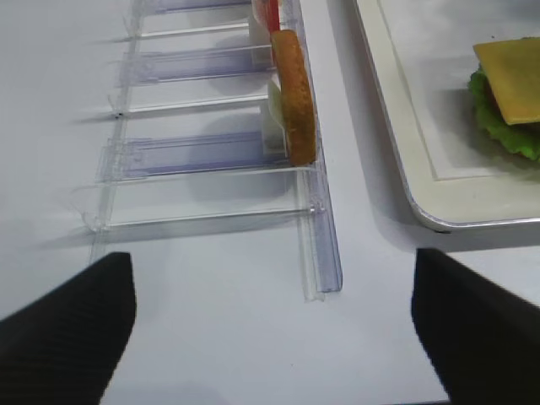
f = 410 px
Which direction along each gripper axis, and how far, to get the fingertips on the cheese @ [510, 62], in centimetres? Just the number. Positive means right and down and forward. +18.5, -4.0, +22.7
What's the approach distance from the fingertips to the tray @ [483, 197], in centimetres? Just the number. 18.4
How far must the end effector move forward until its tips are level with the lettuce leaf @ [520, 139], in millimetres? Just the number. 202
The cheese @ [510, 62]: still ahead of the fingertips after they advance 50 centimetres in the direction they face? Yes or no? no
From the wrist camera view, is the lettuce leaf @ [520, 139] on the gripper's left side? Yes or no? no
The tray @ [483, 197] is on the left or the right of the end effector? right
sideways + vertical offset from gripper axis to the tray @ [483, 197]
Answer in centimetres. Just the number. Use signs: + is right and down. +16.1, +5.4
